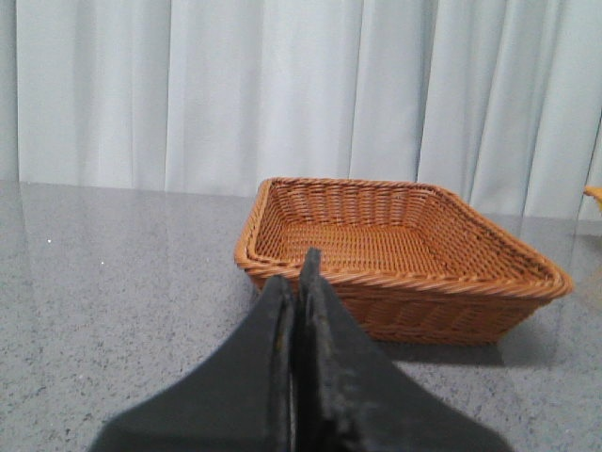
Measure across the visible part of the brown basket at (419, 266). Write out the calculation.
Physical span ≈ 23.8 cm
Edge pixels: (235, 253), (562, 270)
Apparent span = √((562 − 235)² + (270 − 253)²) = 327 px
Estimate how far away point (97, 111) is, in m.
0.766
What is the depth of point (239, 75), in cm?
75.3
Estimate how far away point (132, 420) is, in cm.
5.7
